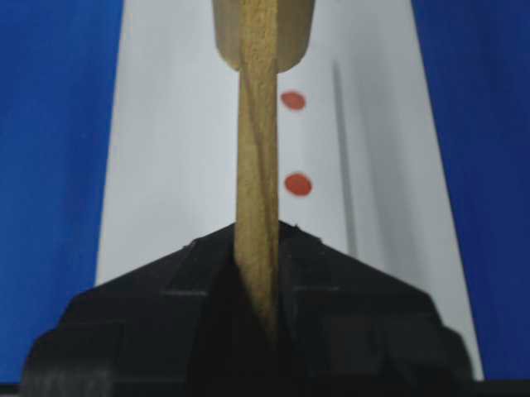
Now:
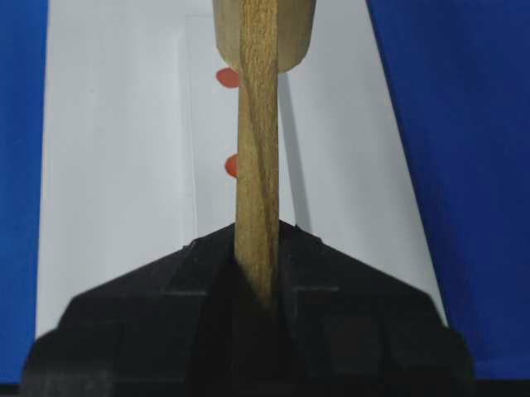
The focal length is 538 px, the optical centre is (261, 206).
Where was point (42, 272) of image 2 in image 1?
[98, 263]
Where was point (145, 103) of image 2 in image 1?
[207, 112]
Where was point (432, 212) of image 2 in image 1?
[468, 248]
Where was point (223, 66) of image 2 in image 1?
[286, 86]
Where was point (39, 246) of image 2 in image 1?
[96, 238]
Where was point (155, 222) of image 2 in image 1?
[209, 227]
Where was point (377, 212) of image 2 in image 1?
[417, 243]
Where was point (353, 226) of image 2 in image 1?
[394, 253]
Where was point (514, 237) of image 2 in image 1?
out of view
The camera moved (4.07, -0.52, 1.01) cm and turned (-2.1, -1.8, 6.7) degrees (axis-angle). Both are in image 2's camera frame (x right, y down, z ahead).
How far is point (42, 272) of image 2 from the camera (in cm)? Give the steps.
Match in image 1: (98, 263)
Lens distortion: small
Corrected for the turn = (98, 263) rotated by (2.1, 1.8, -6.7) degrees = (123, 260)
Parallax in x = 123 - 42 = 81 px
Pixels from centre = 123 - 261 = -138 px
Depth = (focal length × move right - pixels from centre × move ahead) / parallax = (538 × 4.07 - (-138) × 1.01) / 81 = (2189.66 - (-139.38)) / 81 = 2329.04 / 81 = 28.8 cm
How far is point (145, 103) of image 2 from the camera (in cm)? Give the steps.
Match in image 1: (207, 112)
Lens distortion: small
Corrected for the turn = (207, 112) rotated by (2.1, 1.8, -6.7) degrees = (212, 98)
Parallax in x = 212 - 145 = 67 px
Pixels from centre = 212 - 261 = -49 px
Depth = (focal length × move right - pixels from centre × move ahead) / parallax = (538 × 4.07 - (-49) × 1.01) / 67 = (2189.66 - (-49.49)) / 67 = 2239.15 / 67 = 33.4 cm
